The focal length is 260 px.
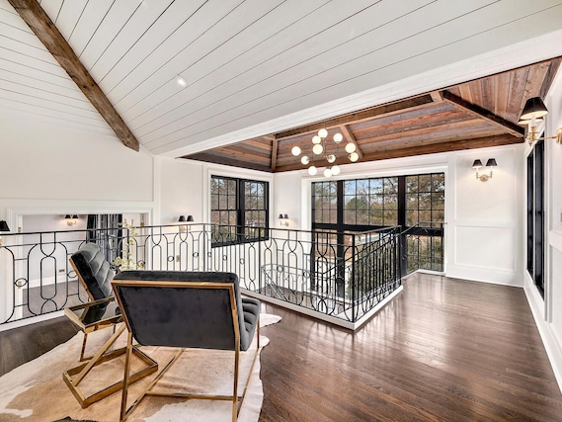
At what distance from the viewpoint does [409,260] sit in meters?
5.57

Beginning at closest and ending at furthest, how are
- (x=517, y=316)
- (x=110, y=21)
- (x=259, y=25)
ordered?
(x=259, y=25) < (x=110, y=21) < (x=517, y=316)

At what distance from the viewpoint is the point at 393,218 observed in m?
5.75

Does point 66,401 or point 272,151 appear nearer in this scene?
point 66,401

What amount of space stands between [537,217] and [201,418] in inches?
165

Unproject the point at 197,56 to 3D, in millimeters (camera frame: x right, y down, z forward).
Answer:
(-783, -1439, 2451)

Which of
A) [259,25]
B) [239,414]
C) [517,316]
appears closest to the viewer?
[239,414]

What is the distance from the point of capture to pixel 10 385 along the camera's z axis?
6.42ft

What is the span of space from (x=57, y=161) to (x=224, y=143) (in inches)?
95.0

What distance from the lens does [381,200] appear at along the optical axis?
5.95m

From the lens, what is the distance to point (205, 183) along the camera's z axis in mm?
5841

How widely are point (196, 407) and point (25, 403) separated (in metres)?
1.16

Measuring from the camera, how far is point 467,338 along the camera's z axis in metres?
2.62

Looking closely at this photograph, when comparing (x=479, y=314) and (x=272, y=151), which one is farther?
(x=272, y=151)

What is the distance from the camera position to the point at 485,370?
2.12m

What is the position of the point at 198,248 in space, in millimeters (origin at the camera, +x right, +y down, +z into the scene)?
(-1775, 800, 5624)

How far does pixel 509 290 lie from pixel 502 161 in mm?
2126

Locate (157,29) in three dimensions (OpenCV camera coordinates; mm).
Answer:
(-1085, -1599, 2312)

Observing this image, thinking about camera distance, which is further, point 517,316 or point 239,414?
point 517,316

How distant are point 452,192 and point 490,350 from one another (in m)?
3.24

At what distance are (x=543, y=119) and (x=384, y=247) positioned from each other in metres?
2.25

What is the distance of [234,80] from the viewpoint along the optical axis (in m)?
2.60

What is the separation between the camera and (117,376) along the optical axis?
205 centimetres
